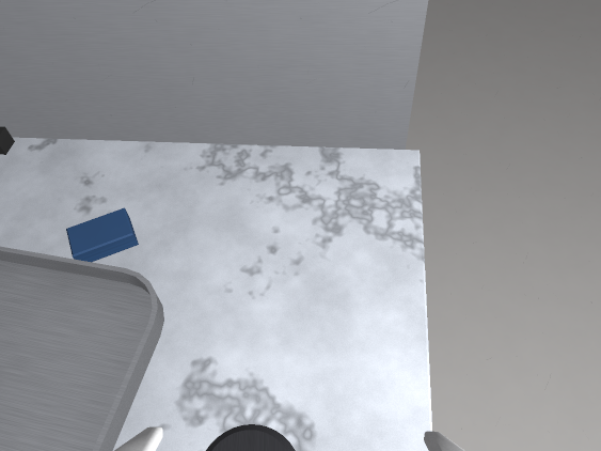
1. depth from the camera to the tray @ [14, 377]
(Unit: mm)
420 millimetres
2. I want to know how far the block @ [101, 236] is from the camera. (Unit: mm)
487 millimetres
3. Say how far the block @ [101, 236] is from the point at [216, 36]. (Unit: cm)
36.5 centimetres
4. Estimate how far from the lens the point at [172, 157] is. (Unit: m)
0.577 metres
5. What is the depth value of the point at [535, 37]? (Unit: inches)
75.0 inches
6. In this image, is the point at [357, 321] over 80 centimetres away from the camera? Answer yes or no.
no
